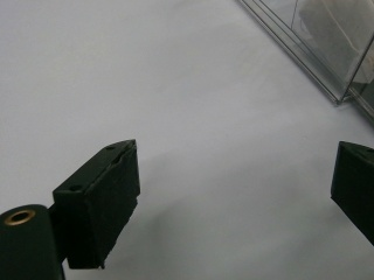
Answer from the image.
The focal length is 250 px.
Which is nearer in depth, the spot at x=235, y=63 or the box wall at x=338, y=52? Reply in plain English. The box wall at x=338, y=52 is nearer the lens.
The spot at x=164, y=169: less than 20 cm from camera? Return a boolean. True
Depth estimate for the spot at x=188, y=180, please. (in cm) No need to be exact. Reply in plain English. About 12 cm.
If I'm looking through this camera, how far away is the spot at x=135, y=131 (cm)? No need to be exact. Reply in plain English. Approximately 14 cm.
